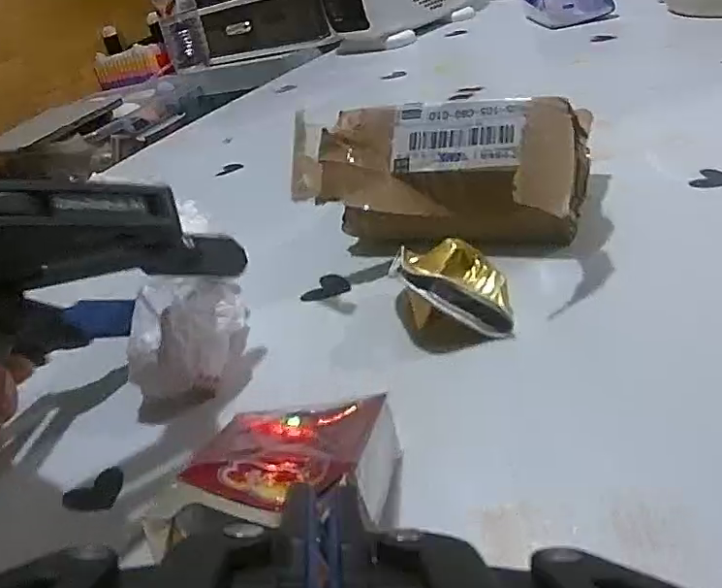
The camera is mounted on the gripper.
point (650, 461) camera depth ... 211mm.
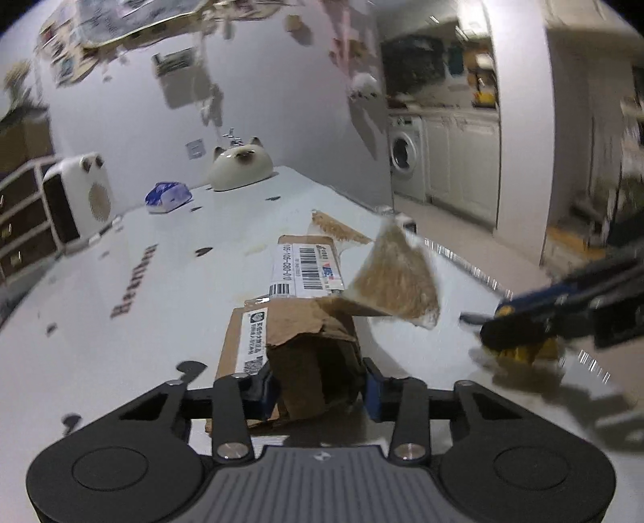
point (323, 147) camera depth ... 926mm.
